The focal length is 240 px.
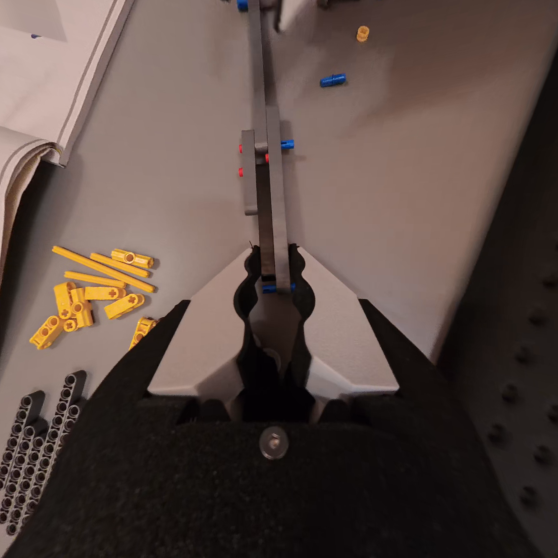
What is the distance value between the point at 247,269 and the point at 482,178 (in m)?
0.162

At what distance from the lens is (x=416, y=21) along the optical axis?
0.162m

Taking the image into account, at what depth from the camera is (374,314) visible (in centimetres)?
8.9

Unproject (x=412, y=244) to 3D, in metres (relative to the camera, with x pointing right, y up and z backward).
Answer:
(0.085, 0.022, -0.151)

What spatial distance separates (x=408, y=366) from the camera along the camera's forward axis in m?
0.070

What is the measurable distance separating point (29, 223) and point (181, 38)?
16.5 cm

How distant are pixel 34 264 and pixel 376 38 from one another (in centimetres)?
27.6

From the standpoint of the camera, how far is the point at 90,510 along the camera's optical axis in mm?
41

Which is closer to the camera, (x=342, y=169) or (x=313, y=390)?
(x=313, y=390)

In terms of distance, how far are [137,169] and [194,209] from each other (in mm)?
49

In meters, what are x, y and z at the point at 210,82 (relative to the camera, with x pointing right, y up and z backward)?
(-0.047, 0.136, -0.163)

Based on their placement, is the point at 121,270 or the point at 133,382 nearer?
the point at 133,382

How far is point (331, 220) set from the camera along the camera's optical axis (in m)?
0.153

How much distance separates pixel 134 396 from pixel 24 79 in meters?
0.239

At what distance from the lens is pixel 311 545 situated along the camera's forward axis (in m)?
0.038

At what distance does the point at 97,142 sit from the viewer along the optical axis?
0.530 feet

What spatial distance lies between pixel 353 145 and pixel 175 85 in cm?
12.9

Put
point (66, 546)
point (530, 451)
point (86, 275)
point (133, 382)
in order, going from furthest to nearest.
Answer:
point (86, 275)
point (530, 451)
point (133, 382)
point (66, 546)

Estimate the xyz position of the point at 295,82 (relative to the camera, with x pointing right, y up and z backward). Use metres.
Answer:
(0.011, 0.134, -0.161)

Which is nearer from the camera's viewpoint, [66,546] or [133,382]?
[66,546]

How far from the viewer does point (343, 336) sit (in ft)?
0.262

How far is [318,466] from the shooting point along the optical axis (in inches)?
1.83

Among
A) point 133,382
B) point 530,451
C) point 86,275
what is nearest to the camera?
point 133,382
